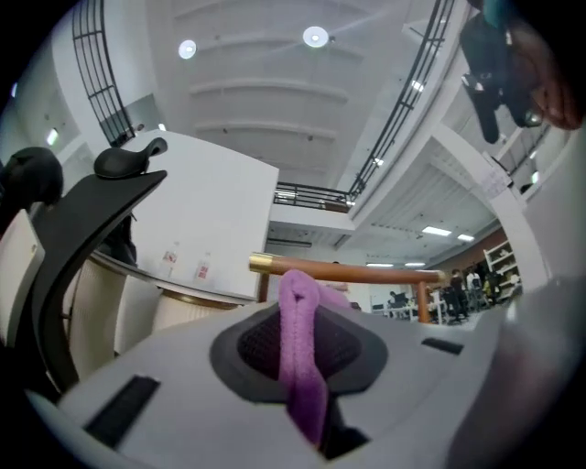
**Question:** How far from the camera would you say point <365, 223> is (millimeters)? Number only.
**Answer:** 2671

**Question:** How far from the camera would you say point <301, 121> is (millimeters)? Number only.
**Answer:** 3713

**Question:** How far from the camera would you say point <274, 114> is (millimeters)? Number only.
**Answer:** 3595

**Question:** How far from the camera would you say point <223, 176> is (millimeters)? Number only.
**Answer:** 1178

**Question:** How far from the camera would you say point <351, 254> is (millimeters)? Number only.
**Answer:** 3997

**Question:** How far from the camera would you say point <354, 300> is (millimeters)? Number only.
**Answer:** 3357

